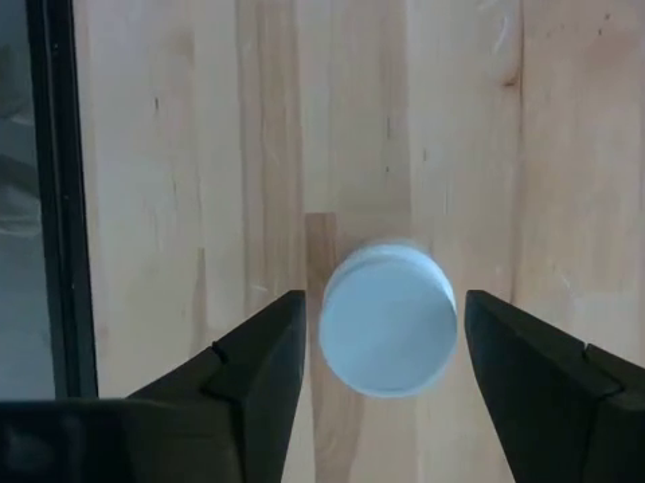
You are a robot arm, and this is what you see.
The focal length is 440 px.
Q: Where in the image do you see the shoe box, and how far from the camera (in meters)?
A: This image doesn't seem to have a shoe box in it.
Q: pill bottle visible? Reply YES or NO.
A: YES
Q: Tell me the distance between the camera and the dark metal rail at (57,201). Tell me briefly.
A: Roughly 0.197 m.
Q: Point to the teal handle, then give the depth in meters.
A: I can't answer that: there isn't a teal handle in the photo.
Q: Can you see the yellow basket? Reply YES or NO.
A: NO
